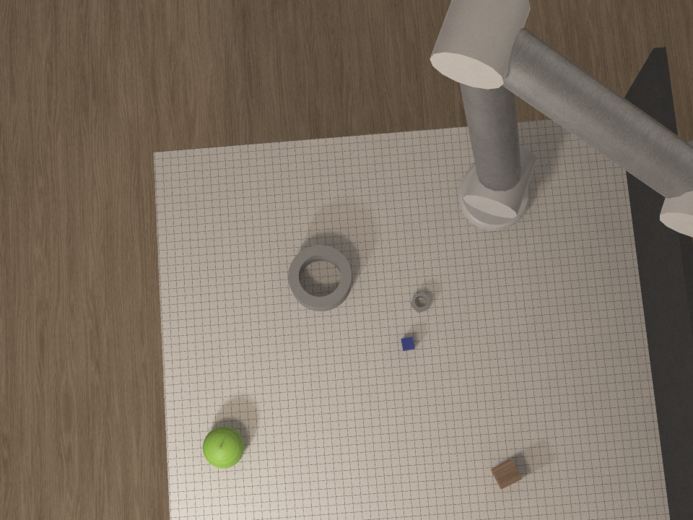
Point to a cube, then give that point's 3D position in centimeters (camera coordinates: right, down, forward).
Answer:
[506, 474], at (27.8, 37.1, 209.0)

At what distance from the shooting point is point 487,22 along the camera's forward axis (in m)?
1.485

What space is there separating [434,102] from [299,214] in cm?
104.0

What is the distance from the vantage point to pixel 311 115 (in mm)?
3170

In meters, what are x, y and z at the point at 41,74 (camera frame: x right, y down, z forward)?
(-0.814, -0.496, 3.215)

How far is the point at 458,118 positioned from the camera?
3156mm

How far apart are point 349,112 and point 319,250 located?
3.503 ft

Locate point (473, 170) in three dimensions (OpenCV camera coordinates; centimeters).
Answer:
(22.2, -15.5, 209.8)

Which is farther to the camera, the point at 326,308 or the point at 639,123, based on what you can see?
the point at 326,308

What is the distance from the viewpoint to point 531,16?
320.6 cm

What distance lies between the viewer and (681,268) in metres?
1.893

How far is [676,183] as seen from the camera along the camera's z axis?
1593 mm

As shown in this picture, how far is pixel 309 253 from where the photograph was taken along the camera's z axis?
2.169 meters

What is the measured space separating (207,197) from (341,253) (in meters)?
0.283

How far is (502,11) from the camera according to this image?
58.71 inches

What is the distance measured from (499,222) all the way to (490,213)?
0.181ft

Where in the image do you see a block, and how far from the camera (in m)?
(407,344), 2.158 m

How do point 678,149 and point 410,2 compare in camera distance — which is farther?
point 410,2

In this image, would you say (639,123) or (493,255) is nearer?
(639,123)
